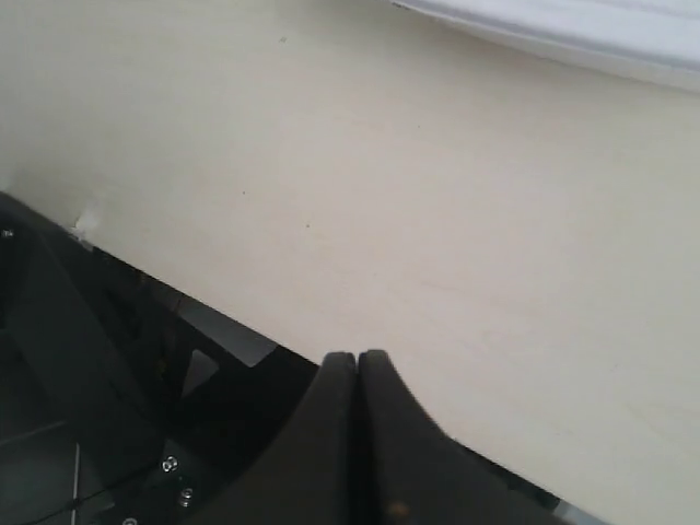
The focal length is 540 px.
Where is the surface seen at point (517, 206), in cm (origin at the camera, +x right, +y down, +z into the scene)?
(8.3, -1.8, 26.6)

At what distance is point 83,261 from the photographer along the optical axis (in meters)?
0.46

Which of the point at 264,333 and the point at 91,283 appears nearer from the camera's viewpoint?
the point at 264,333

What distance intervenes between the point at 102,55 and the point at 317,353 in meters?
0.30

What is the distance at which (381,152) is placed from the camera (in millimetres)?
305

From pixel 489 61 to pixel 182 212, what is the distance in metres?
0.23

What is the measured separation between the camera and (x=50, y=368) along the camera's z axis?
0.47 m

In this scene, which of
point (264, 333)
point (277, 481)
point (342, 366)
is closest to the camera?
point (277, 481)

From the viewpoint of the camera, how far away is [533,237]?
0.26m

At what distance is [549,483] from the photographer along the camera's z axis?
0.850ft

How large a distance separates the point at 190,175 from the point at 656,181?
28.8cm

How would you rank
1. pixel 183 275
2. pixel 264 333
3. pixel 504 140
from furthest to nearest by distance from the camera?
pixel 183 275 → pixel 264 333 → pixel 504 140

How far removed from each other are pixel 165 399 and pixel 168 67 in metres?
0.28

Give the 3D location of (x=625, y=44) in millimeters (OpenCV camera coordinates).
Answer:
(94, -67, 185)

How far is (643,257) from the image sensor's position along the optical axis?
0.24m

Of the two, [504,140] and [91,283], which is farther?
[91,283]

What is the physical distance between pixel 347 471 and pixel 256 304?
11.18 inches

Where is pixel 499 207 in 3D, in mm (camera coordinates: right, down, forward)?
(76, -17, 271)

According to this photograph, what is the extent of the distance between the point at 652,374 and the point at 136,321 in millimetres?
397

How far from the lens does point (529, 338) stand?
263 millimetres

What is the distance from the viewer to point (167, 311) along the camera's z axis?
0.47 metres

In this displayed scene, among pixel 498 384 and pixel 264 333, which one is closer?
pixel 498 384

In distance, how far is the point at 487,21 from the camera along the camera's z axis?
0.21 meters
